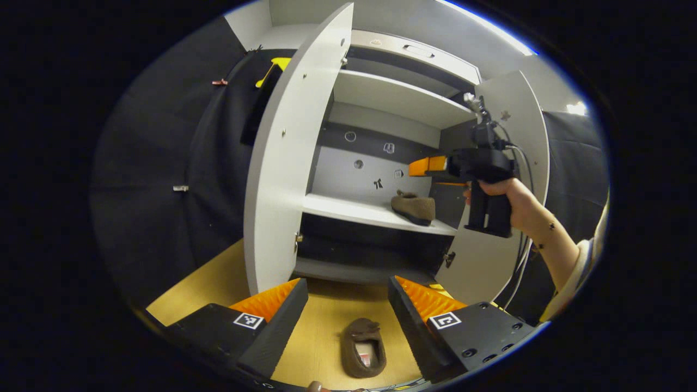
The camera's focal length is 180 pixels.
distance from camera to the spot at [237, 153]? 784 mm
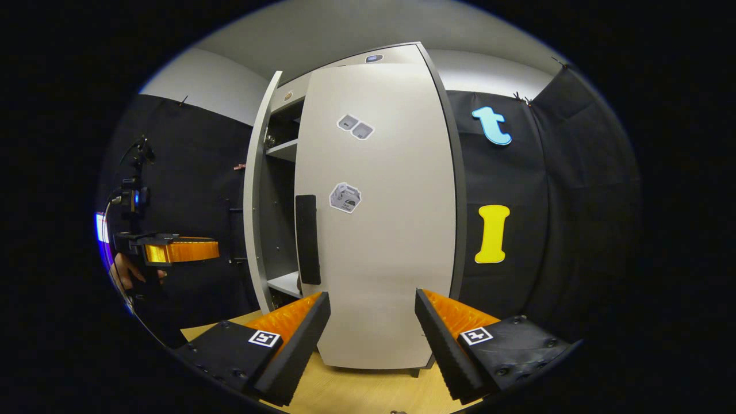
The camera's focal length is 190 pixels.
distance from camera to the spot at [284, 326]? 80 mm
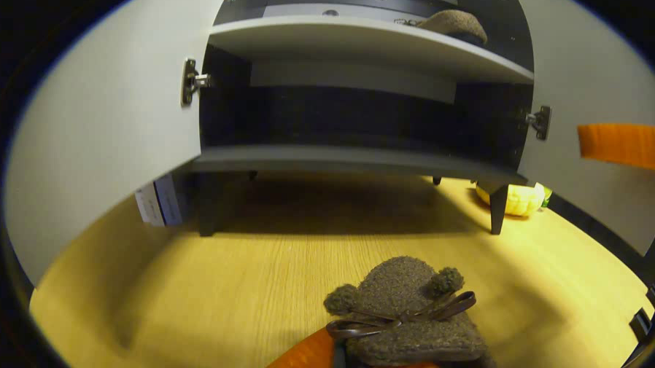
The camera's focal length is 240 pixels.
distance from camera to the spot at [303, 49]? 351 mm
